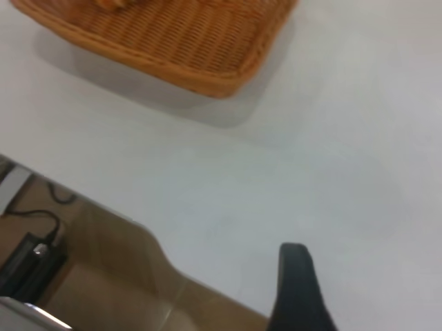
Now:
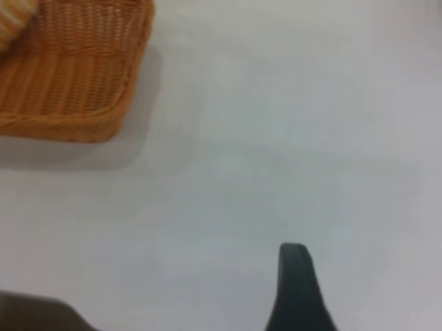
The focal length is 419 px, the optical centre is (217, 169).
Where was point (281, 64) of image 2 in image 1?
[416, 64]
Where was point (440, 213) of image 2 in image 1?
out of view
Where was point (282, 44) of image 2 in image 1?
[424, 43]
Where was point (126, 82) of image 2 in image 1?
[259, 51]
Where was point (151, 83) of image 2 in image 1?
[278, 52]
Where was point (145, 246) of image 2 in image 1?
[231, 207]
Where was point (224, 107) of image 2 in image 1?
[342, 95]
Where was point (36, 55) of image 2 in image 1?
out of view
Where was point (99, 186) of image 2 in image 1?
[205, 139]
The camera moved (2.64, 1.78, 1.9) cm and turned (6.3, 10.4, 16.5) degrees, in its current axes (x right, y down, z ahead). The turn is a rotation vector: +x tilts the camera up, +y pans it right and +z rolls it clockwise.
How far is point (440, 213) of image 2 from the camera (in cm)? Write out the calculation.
Same point in image 1: out of view, so can't triangulate
Estimated depth ≈ 47.3 cm
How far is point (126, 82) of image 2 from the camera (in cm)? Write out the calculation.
Same point in image 1: (259, 51)
Lens distortion: small
Without the rotation = (259, 51) rotated by (-6.3, -10.4, -16.5) degrees = (156, 102)
Disparity in x = 156 - 126 = 30 px
Pixels from centre = 156 - 217 = -61 px
Depth = (focal length * move right - pixels from centre * move ahead) / disparity = (419 * 2.64 - (-61) * 1.9) / 30 = (1106.16 - (-115.9)) / 30 = 1222.06 / 30 = 40.7 cm
